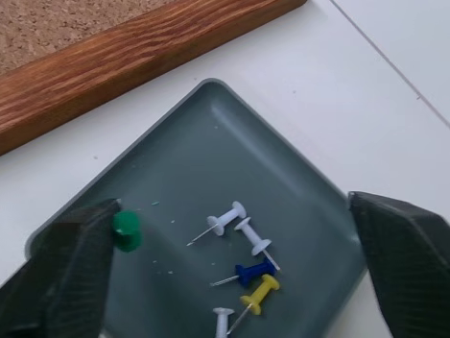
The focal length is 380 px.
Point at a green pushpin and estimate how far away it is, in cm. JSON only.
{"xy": [125, 222], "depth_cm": 9.8}
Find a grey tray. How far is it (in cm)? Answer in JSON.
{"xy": [210, 155], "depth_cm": 15.0}
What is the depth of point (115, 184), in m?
0.136
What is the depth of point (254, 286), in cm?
13.9
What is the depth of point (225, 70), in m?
0.166
